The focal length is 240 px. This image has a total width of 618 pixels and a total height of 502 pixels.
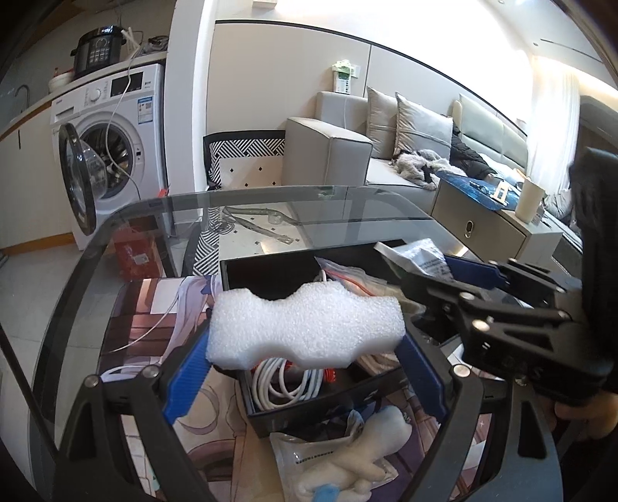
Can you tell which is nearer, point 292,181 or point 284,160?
point 292,181

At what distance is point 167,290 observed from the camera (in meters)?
0.234

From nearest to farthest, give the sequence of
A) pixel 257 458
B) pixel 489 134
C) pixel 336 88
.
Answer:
pixel 257 458 → pixel 336 88 → pixel 489 134

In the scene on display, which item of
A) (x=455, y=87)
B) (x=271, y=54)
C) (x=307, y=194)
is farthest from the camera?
(x=455, y=87)

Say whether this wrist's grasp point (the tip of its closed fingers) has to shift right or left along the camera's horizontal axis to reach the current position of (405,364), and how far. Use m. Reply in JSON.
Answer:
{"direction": "right", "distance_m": 0.044}

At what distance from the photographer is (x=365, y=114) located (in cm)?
130.2

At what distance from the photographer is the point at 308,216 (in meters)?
0.452

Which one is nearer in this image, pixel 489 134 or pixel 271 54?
pixel 271 54

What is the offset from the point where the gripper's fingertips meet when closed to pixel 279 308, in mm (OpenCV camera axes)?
(-13, -12, -26)

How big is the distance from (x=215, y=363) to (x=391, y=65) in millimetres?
1933

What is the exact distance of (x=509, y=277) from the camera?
0.127m

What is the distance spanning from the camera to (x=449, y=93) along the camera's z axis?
1.405 meters

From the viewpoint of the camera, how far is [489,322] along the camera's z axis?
81 millimetres

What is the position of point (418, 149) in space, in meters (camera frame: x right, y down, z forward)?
(0.638, -0.621, 1.161)

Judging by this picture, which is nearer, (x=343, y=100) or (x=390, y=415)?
(x=390, y=415)

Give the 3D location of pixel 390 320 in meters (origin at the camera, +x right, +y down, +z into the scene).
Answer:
(0.038, 0.029, 0.102)

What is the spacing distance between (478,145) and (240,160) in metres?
2.065

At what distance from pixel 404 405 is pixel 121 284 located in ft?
1.107

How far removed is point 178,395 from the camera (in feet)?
0.208

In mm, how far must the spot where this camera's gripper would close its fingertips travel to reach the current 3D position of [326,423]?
95

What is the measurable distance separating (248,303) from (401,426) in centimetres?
12.9

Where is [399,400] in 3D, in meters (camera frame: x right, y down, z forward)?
(0.079, 0.123, 0.165)

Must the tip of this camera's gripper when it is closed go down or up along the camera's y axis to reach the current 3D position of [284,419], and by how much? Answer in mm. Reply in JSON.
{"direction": "down", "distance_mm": 55}

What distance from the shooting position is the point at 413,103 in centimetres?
110.0

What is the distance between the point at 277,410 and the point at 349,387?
0.038 m

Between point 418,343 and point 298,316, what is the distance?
0.054 meters

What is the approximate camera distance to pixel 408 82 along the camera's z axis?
1.320 m
